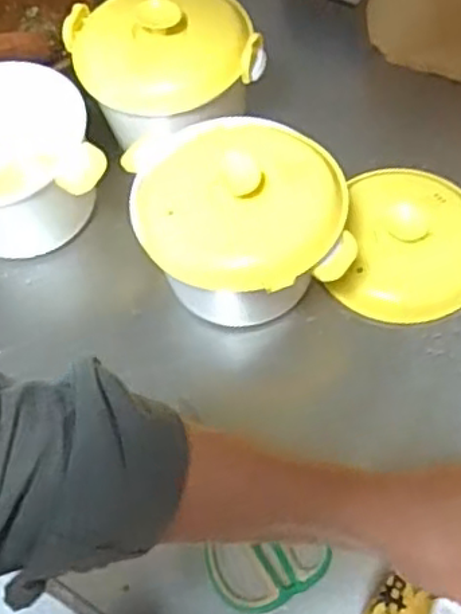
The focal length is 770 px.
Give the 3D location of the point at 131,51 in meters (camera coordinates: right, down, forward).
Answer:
(-0.094, -0.244, 0.722)

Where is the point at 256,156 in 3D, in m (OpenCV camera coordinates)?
(0.021, -0.124, 0.620)

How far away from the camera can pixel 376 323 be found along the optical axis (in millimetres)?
714

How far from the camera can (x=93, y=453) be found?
366 mm

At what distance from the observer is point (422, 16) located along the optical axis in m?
0.806

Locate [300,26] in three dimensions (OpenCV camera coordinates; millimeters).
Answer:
(89, -357, 952)

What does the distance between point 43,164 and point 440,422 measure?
42.2 cm

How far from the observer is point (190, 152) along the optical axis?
64.5 cm

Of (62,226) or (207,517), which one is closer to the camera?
(207,517)

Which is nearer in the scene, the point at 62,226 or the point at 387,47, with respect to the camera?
the point at 62,226

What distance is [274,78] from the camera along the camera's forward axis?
3.108 feet

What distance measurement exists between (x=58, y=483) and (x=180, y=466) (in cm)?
5.7

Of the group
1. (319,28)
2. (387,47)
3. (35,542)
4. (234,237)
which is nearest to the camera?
(35,542)

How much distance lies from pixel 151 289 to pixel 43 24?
354mm

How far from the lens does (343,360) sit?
0.711 meters

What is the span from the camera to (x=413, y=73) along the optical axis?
0.872m

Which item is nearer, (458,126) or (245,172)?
(245,172)

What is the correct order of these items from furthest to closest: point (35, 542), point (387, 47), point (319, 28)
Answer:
point (319, 28) → point (387, 47) → point (35, 542)

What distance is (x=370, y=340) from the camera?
708mm

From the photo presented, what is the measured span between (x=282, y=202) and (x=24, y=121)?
271 mm

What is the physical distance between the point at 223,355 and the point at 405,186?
245 millimetres

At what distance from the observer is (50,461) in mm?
346

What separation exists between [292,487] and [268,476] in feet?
0.044
